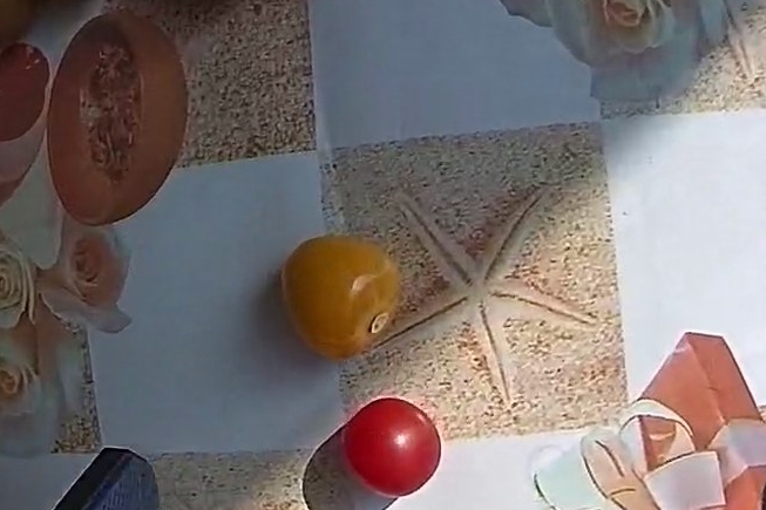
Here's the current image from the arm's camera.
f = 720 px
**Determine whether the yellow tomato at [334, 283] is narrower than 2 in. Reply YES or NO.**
YES

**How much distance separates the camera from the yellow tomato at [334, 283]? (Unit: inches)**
5 in

